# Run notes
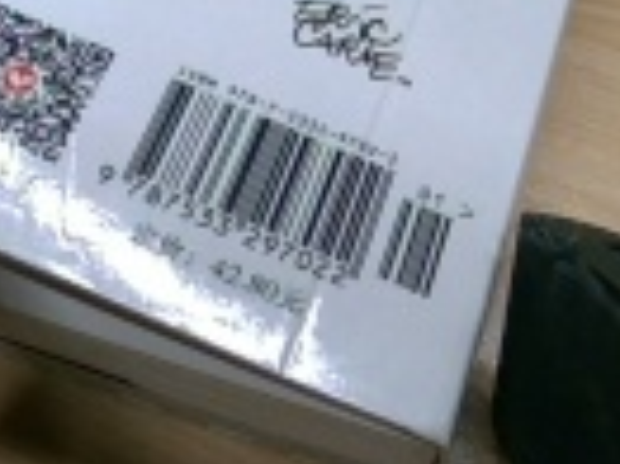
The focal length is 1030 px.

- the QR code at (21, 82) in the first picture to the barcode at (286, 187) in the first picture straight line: 29 millimetres
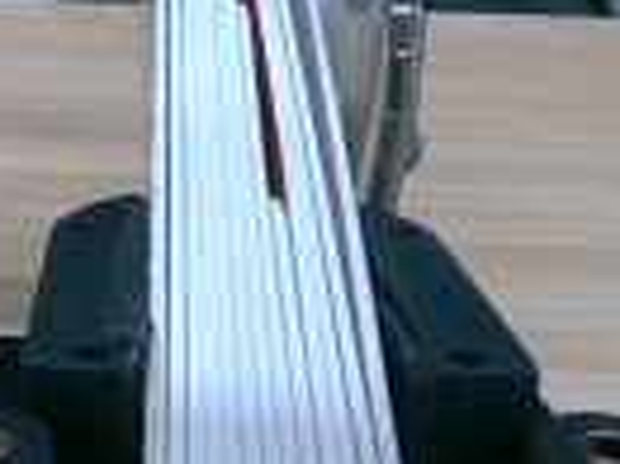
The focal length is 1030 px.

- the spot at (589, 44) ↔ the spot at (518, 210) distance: 109 millimetres
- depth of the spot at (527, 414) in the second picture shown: 79 millimetres
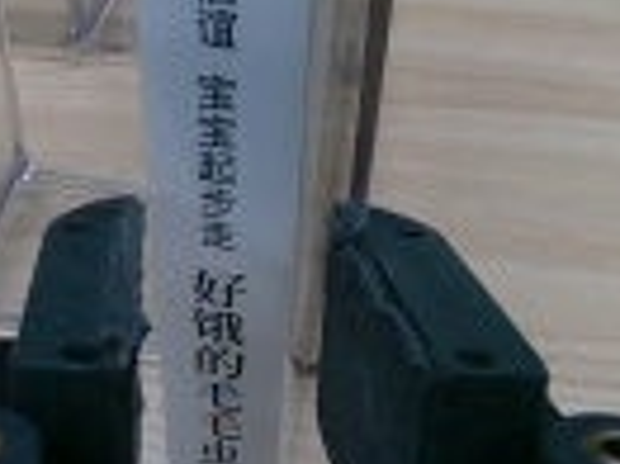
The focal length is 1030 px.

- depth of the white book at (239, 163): 93 millimetres
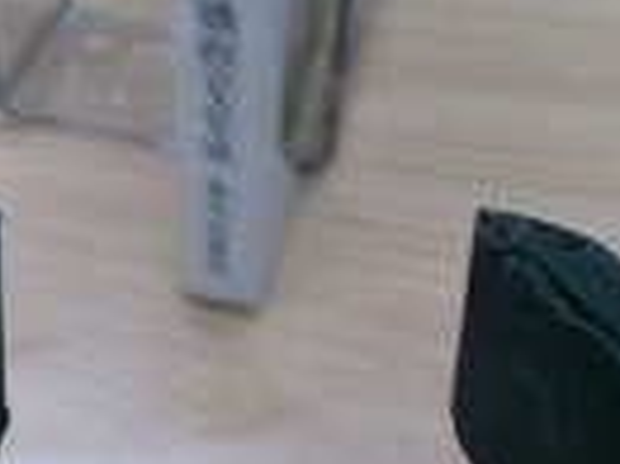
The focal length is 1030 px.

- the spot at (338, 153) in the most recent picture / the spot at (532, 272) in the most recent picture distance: 150 millimetres
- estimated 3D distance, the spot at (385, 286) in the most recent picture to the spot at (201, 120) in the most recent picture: 61 millimetres
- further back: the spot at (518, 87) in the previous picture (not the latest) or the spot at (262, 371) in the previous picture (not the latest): the spot at (518, 87) in the previous picture (not the latest)
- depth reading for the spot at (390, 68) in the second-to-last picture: 283 millimetres
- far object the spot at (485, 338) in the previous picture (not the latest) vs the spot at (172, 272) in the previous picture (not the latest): the spot at (172, 272) in the previous picture (not the latest)
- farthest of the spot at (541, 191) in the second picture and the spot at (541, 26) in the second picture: the spot at (541, 26) in the second picture
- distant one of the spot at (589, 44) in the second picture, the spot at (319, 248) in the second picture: the spot at (589, 44) in the second picture
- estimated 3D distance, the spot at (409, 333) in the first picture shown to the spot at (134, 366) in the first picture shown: 30 millimetres
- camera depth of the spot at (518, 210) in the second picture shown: 311 millimetres
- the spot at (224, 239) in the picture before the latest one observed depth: 99 millimetres
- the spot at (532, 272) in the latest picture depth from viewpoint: 94 millimetres
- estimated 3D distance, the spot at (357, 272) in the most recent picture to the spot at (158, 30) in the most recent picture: 96 millimetres
